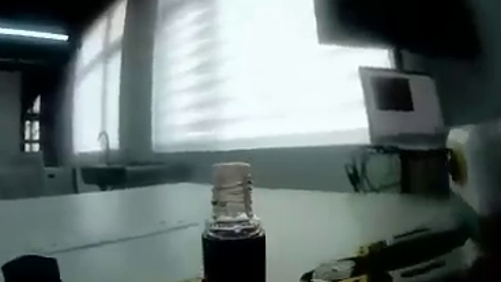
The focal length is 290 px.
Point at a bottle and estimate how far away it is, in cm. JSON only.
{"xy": [232, 241], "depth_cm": 11.8}
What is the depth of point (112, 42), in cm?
259.3
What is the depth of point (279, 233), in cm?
43.3
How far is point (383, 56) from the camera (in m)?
1.017
